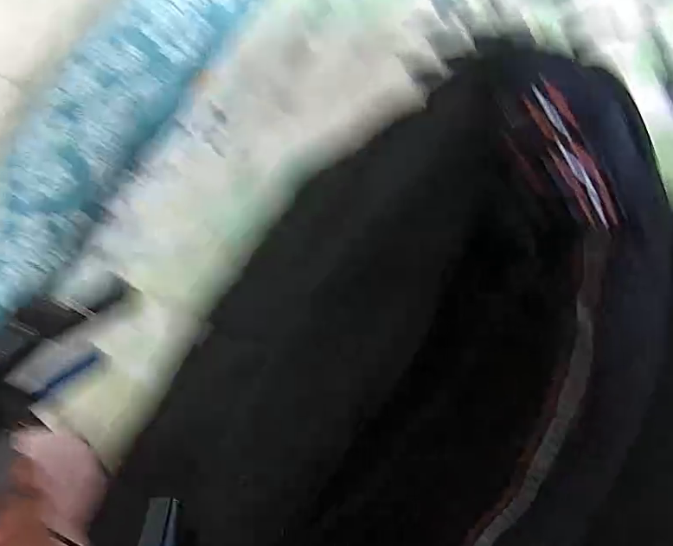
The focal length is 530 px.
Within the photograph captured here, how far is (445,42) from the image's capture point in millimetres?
371

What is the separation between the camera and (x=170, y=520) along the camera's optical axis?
95mm

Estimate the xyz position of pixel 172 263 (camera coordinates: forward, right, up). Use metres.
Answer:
(0.490, -0.154, 0.012)

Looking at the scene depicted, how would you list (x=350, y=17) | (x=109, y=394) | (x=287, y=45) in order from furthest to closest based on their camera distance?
(x=287, y=45) → (x=350, y=17) → (x=109, y=394)

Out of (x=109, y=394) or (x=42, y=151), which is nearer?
(x=109, y=394)

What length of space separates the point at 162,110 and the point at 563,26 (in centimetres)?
56.3

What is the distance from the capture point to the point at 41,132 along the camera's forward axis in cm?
75.3

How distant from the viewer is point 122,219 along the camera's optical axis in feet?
2.207

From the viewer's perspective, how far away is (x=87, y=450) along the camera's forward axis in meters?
0.424

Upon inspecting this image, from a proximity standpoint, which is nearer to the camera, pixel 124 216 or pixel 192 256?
pixel 192 256

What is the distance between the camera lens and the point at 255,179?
45.4 centimetres

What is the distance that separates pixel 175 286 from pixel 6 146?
63.1cm

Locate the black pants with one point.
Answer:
(386,388)

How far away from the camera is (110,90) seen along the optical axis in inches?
29.09

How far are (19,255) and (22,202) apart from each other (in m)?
0.085

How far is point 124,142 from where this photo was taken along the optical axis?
28.02 inches

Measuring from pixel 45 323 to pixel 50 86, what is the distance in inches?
32.81

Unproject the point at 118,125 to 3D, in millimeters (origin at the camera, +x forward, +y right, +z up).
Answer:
(713, -304, 227)

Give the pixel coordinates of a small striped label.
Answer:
(571, 155)
